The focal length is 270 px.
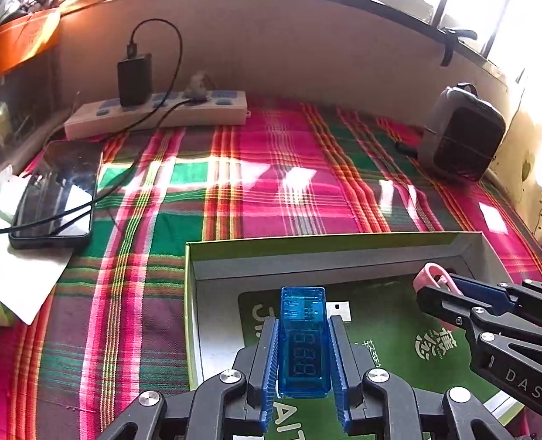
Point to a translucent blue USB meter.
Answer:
(303,342)

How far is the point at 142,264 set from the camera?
0.17 m

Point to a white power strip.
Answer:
(200, 114)

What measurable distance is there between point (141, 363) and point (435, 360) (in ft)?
0.61

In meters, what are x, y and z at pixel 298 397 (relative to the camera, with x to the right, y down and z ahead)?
(0.011, 0.079, 0.101)

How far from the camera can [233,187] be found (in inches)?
9.14

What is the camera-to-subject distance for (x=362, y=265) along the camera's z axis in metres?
0.18

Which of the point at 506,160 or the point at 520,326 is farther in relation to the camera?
the point at 506,160

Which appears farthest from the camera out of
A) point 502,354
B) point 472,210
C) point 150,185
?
point 472,210

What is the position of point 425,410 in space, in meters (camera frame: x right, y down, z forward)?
(0.044, 0.054, 0.053)

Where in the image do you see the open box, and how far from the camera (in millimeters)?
(336,244), 163 millimeters

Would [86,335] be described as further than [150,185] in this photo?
No

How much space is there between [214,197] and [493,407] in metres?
0.28

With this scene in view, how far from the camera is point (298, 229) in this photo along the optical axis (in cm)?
20.8

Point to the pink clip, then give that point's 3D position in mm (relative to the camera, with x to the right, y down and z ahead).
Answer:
(430, 273), at (108, 34, 157)

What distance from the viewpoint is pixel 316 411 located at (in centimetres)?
11.2

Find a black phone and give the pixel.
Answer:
(57, 194)

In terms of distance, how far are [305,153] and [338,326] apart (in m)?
0.23

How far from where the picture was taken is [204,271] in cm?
15.6

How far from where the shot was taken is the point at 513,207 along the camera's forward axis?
0.35 meters

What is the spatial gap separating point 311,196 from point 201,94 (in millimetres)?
218

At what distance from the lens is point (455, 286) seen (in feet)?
0.48
